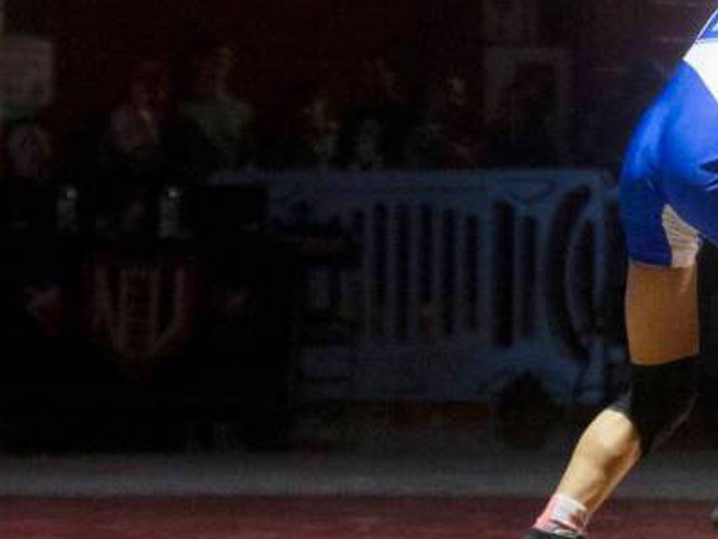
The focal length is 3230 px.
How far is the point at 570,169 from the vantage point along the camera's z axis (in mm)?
15963

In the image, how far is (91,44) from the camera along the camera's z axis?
842 inches

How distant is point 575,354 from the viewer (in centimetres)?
1584

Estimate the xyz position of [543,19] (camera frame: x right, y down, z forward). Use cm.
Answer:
(125, -171, 2197)

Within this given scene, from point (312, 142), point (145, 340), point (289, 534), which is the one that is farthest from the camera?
point (312, 142)

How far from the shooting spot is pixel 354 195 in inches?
664

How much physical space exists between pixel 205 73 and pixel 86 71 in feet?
6.86

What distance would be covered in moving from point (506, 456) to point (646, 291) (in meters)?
7.29

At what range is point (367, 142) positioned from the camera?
18719 millimetres

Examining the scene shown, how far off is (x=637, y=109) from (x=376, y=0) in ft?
14.5

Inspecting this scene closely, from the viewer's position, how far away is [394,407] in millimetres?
17082

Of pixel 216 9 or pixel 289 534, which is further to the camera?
pixel 216 9

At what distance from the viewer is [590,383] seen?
1572 cm

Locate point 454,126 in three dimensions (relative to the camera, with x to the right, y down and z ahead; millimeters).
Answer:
(550, -829, 18680)

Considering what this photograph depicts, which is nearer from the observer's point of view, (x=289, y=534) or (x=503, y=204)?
(x=289, y=534)

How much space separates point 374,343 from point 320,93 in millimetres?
3411

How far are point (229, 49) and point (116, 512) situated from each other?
1048 cm

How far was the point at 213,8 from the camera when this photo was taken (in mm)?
21720

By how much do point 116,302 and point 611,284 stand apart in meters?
2.40

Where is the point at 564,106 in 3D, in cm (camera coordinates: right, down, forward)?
(140, -111, 2189)

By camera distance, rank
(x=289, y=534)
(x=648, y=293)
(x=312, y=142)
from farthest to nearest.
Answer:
(x=312, y=142) > (x=289, y=534) > (x=648, y=293)

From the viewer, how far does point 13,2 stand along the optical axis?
2118cm

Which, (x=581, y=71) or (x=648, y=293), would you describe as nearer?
(x=648, y=293)
